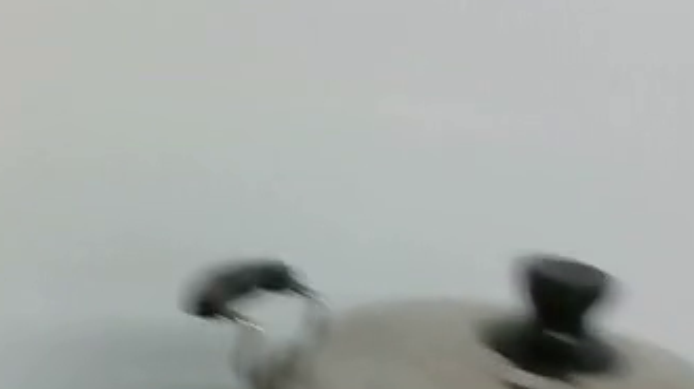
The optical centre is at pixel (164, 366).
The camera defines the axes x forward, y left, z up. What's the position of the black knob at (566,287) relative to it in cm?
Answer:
(51.1, -16.1, 3.2)
